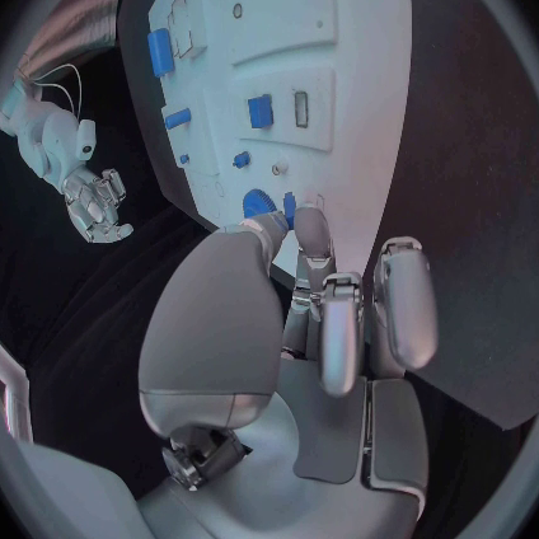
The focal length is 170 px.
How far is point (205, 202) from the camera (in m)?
0.342
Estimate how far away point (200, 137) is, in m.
0.218
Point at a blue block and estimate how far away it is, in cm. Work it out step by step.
Location: (259, 109)
Edge pixels: (258, 97), (263, 127)
Apparent size = sqrt((263 - 258)^2 + (127 - 97)^2) = 30 px
Physical size ≈ 2.2 cm
Distance = focal length * physical size / apparent size = 170 * 2.2 / 30 = 12.5 cm
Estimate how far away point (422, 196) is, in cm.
10.1
